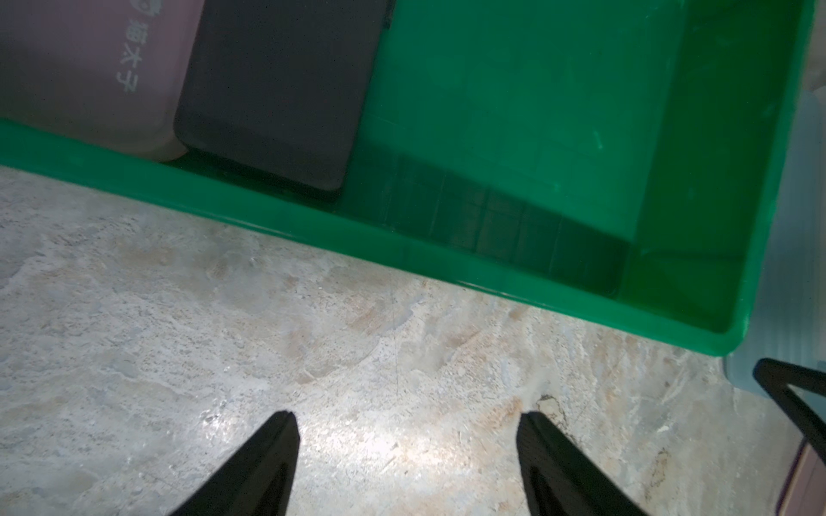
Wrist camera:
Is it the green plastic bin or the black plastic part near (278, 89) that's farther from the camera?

The green plastic bin.

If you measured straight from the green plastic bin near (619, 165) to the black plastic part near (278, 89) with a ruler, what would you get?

About 0.208 m.

